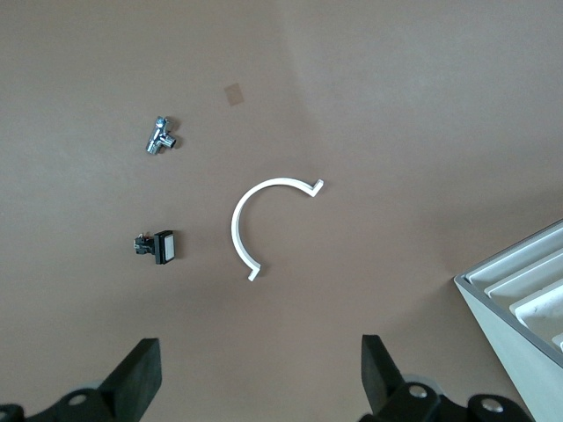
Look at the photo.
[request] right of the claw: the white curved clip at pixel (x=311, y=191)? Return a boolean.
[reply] True
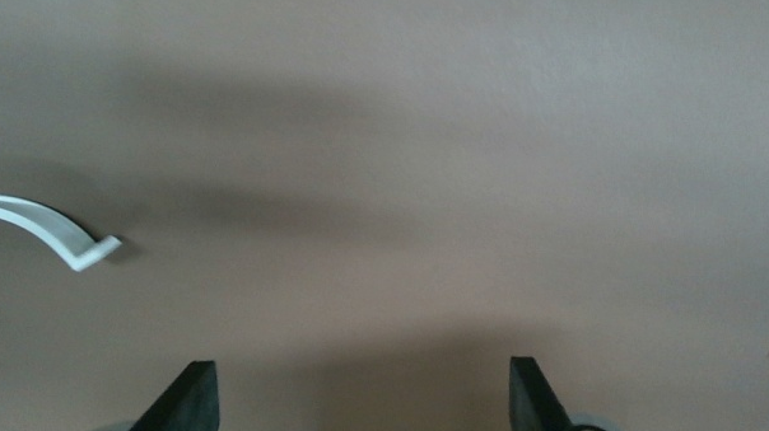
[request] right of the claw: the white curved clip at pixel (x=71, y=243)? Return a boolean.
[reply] False
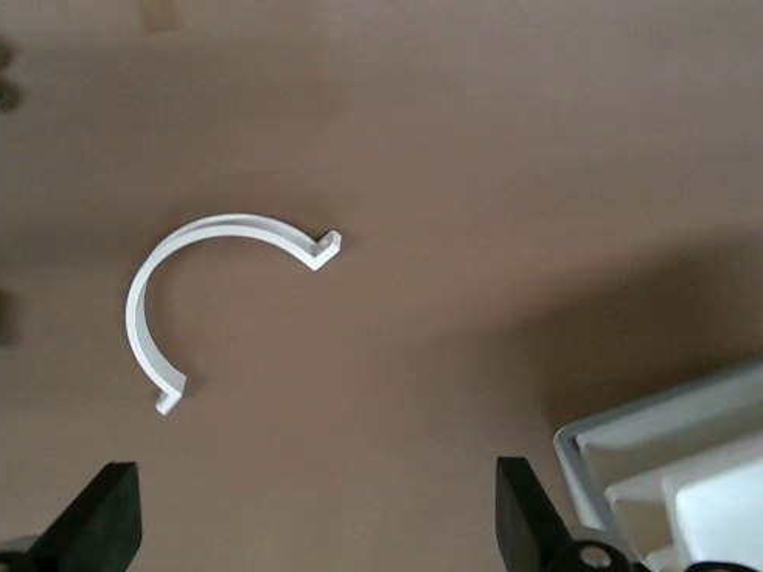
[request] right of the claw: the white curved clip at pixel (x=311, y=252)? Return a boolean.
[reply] False
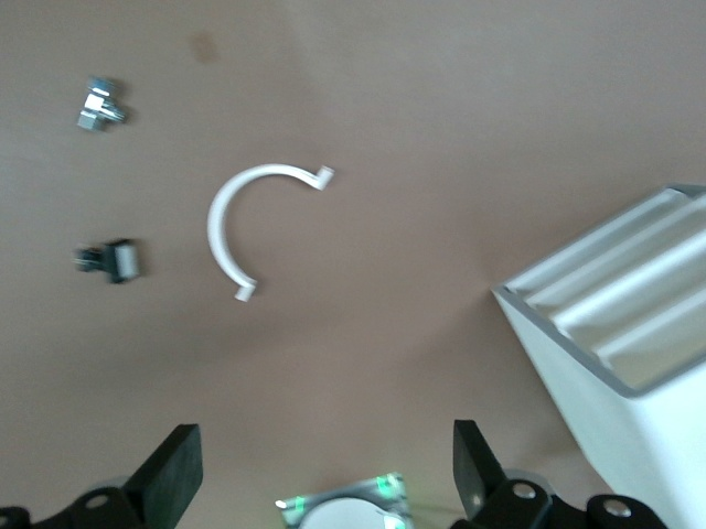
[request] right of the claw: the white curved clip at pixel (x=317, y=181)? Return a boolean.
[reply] False
